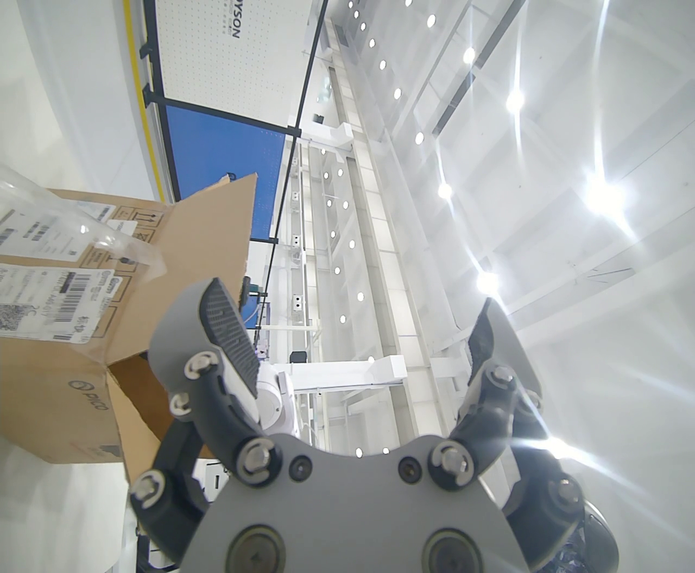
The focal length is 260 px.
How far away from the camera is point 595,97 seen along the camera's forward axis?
9.446 ft

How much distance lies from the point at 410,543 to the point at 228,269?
22.4cm

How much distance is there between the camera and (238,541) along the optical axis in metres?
0.048

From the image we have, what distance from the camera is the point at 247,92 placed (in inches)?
75.37

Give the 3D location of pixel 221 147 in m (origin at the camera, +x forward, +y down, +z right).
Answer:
(2.232, -1.221, -1.177)

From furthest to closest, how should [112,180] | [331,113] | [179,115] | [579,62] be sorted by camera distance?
[331,113], [579,62], [179,115], [112,180]

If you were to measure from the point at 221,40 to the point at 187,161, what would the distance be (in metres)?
1.050

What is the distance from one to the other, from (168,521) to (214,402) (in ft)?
0.093

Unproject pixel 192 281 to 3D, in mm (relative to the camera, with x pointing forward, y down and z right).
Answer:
(226, -4, -144)

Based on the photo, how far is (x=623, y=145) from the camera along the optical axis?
2.698 metres

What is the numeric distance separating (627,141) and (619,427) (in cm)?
333.7

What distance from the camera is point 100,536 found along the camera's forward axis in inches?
17.39

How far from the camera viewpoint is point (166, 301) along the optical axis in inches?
8.68

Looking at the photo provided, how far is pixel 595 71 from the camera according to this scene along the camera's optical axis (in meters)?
2.828

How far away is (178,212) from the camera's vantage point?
1.022ft

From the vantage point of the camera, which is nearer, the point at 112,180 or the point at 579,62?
the point at 112,180

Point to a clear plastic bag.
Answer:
(38, 200)

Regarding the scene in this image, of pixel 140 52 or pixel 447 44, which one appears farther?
pixel 447 44
